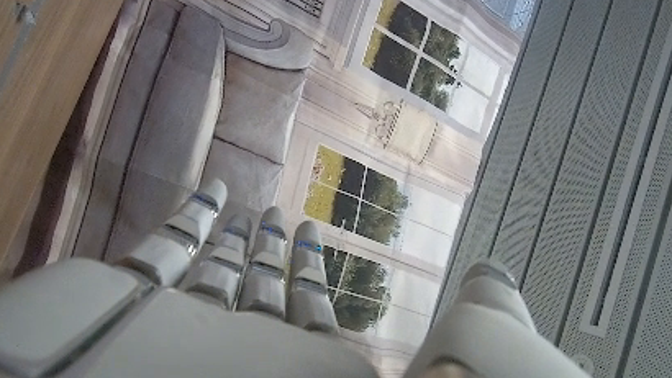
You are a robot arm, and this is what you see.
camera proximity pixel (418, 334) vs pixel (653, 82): Pixel (418, 334)
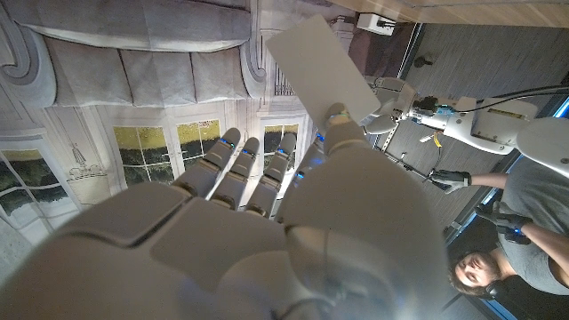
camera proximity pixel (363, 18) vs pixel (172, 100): Pixel (172, 100)
